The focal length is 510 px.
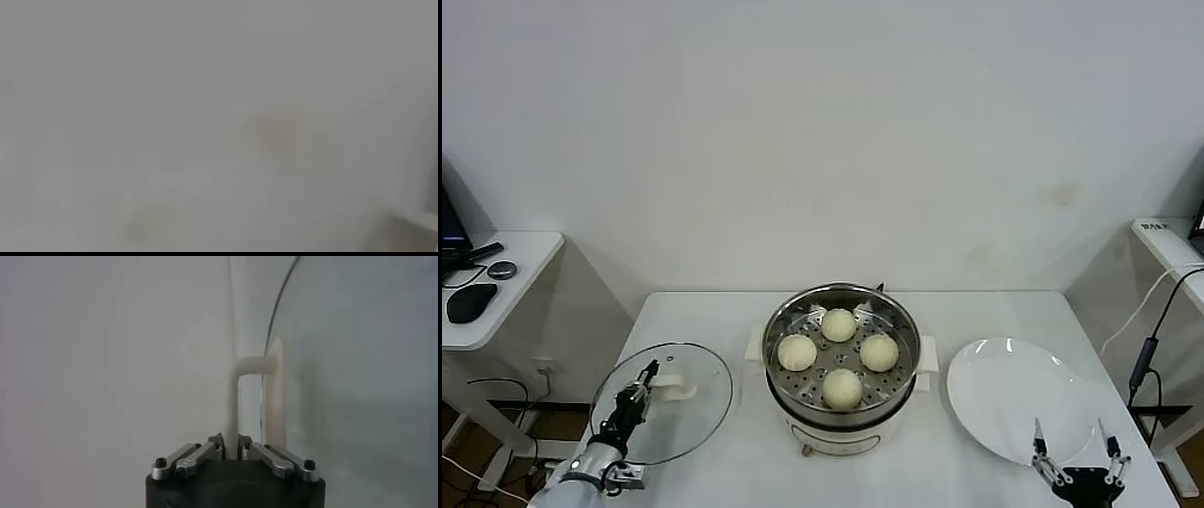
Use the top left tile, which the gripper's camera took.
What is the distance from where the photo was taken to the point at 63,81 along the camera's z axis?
69.4 cm

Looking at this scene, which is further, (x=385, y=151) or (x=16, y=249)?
(x=385, y=151)

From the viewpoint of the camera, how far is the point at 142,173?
711mm

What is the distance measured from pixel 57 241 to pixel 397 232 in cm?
49.5

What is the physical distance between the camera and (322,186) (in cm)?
74.6

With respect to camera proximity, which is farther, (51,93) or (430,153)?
(430,153)

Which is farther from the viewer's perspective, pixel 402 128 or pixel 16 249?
pixel 402 128

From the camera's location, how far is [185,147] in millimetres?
720

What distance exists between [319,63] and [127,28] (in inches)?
10.94

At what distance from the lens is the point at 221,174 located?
725 mm

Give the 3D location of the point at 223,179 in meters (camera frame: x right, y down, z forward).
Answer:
(0.006, 0.078, 0.725)

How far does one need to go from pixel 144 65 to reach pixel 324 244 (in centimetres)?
37.2

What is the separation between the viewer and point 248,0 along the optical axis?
73.3 cm

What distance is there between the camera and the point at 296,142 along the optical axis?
0.740 metres

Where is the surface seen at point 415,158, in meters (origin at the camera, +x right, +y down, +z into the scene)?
(0.299, 0.050, 0.770)

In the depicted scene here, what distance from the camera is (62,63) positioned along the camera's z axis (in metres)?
0.694

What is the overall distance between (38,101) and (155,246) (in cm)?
25.7

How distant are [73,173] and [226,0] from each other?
12.66 inches

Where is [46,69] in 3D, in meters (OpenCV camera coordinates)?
(-0.234, -0.075, 0.691)

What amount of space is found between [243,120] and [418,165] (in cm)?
28.2

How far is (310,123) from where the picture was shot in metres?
0.743
